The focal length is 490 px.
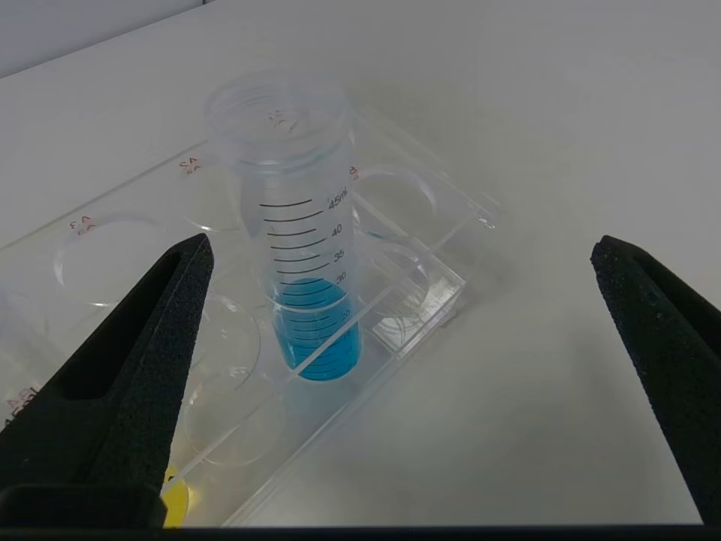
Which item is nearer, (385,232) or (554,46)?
(385,232)

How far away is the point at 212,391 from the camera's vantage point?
0.190 m

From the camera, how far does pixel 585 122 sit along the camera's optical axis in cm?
31.7

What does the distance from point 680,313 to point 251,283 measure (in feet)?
0.552

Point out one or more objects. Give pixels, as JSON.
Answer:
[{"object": "clear rack", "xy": [416, 225]}]

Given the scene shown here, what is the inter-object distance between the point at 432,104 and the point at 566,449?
213 millimetres

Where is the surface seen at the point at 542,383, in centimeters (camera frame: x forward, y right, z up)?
(21.2, 8.0, -5.0)

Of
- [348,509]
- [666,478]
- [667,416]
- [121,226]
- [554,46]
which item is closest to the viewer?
[667,416]

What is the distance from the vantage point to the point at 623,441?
20.3cm

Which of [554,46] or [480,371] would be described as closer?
[480,371]

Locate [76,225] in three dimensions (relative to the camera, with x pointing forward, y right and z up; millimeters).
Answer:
(223, -130, 21)

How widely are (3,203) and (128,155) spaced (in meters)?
0.060

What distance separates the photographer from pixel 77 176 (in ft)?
0.780

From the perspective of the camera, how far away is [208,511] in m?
0.168

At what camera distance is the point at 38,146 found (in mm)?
244

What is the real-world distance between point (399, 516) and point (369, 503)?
0.47 inches

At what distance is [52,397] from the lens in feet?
0.237

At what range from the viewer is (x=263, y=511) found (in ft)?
0.563
